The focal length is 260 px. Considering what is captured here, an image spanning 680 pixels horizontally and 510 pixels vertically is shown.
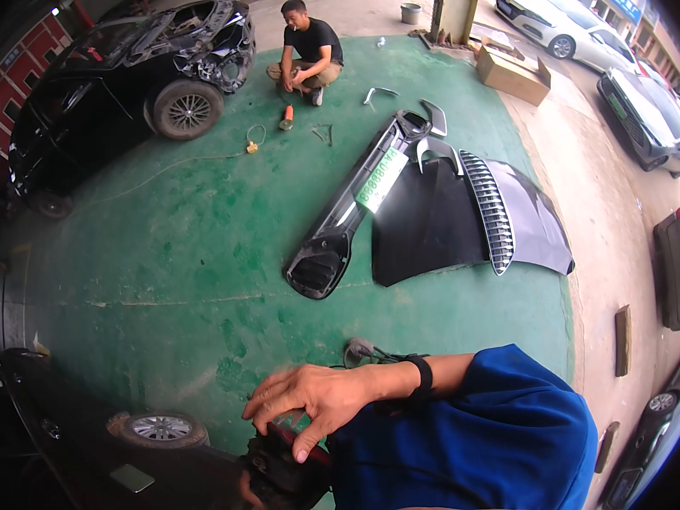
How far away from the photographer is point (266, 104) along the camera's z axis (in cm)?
182.4

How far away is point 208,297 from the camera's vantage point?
58.66 inches

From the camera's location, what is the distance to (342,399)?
0.269 m

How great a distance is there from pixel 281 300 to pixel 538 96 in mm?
2858

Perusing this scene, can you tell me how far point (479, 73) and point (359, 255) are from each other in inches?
84.83

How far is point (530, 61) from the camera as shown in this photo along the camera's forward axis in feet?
5.382

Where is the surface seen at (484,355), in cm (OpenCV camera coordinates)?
(21.4, 15.0, 32.4)

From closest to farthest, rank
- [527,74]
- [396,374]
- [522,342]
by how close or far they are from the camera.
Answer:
[396,374] < [522,342] < [527,74]

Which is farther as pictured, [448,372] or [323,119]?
[323,119]

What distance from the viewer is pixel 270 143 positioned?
5.705 feet

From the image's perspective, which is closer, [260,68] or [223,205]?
[223,205]

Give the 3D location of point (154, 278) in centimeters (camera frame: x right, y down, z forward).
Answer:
(-130.2, 18.0, 150.2)

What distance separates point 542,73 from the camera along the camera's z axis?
1.427m

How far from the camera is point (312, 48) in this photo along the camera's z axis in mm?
1553

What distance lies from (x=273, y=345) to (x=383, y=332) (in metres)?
0.622

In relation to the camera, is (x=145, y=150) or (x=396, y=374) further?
(x=145, y=150)

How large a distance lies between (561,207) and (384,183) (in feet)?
5.066

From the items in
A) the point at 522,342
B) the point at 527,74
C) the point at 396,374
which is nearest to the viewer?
the point at 396,374

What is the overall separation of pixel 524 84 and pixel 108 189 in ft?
12.905

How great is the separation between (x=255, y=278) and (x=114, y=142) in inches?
68.82

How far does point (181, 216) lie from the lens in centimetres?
164.7

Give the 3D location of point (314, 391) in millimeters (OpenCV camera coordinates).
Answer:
(-27, 154, 264)

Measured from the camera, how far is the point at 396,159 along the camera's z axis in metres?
1.449
